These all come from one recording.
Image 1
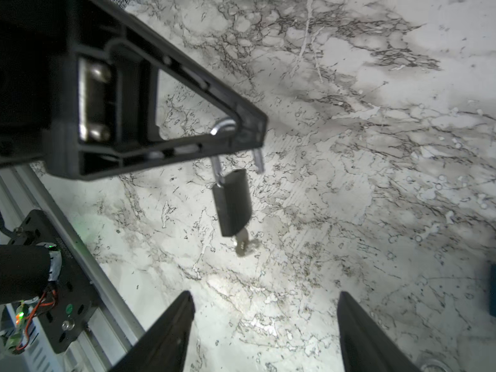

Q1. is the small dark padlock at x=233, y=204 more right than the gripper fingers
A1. No.

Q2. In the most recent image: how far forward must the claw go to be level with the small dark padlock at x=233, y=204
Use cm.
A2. Approximately 3.7 cm.

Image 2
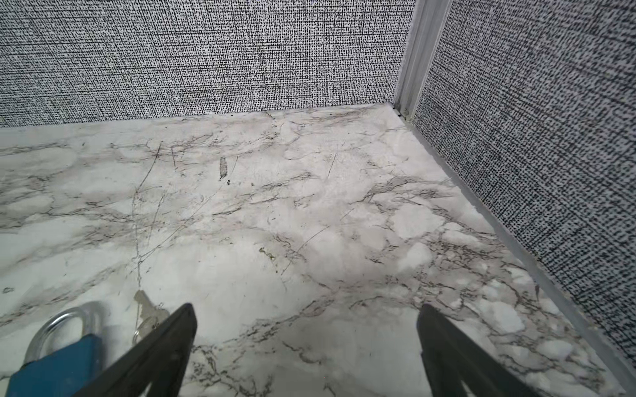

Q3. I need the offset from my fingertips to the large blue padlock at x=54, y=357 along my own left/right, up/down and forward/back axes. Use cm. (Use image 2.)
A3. 15.9 cm to the left, 6.5 cm down, 2.1 cm forward.

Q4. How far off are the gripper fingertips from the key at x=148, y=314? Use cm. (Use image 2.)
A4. Approximately 15.1 cm.

